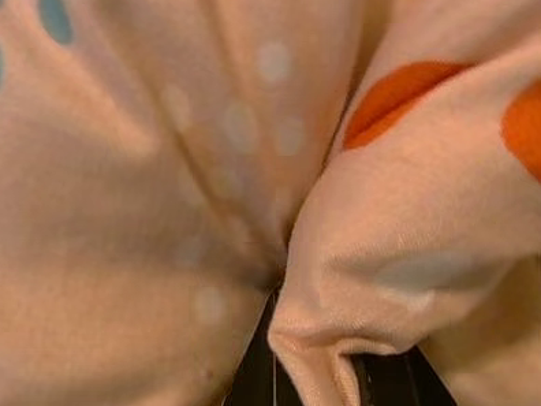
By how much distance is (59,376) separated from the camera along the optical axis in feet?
0.25

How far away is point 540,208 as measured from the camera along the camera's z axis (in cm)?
6.1

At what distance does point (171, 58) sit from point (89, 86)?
11 millimetres

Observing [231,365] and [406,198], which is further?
[231,365]

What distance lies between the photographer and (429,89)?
0.07 meters

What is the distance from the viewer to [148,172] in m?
0.07

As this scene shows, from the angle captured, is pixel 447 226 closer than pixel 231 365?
Yes

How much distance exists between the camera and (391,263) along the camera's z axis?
0.07 meters

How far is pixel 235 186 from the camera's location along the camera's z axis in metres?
0.08

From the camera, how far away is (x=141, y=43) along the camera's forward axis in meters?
0.07

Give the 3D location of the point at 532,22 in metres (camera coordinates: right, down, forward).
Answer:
(0.029, -0.020, 0.059)

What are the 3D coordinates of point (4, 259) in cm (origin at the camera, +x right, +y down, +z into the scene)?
(-3.7, 0.8, 7.5)

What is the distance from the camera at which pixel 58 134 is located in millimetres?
69

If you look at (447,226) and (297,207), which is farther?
(297,207)

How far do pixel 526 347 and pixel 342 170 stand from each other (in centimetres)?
5.6

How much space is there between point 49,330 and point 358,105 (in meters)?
0.05

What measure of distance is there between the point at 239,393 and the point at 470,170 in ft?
0.14

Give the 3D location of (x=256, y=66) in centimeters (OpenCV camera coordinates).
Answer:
(-0.2, -1.8, 7.1)

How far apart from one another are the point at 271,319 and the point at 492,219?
0.120 feet

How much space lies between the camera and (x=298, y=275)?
2.99 inches
